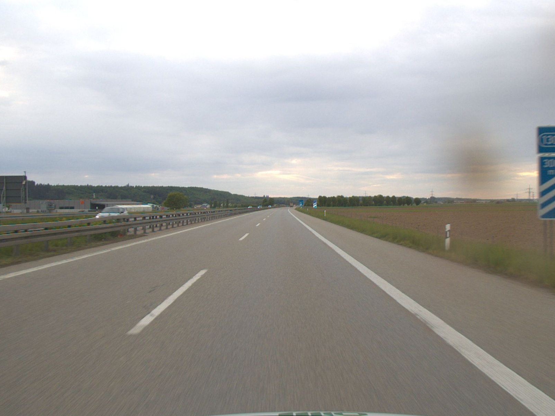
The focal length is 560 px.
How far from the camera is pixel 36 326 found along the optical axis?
23.2ft

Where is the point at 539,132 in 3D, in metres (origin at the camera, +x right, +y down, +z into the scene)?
(6.40, -1.75, 13.52)

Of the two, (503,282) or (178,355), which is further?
(503,282)

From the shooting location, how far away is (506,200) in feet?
45.2

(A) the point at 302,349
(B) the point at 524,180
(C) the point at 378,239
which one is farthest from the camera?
(C) the point at 378,239

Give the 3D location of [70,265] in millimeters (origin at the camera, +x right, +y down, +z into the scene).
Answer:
(-5141, 1362, 14081)

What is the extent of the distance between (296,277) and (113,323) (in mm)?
5468

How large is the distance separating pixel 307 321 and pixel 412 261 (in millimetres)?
8918

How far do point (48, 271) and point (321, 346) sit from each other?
8.65 metres

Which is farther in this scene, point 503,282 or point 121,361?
point 503,282

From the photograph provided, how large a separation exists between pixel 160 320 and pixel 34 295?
308cm

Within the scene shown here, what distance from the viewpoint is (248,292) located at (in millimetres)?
10011

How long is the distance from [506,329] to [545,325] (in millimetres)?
634

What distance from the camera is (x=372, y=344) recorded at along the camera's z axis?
6.26 metres

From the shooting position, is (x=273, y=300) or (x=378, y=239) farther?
(x=378, y=239)

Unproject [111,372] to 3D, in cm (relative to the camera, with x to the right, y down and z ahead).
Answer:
(-151, 144, 517)

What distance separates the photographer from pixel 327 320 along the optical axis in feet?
25.1

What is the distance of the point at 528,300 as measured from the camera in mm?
9384

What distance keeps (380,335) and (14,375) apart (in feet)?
12.9

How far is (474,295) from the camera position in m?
9.82

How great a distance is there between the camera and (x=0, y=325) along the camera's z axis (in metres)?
7.18

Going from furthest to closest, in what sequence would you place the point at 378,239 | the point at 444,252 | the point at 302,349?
the point at 378,239
the point at 444,252
the point at 302,349

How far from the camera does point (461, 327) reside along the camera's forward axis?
23.3 ft
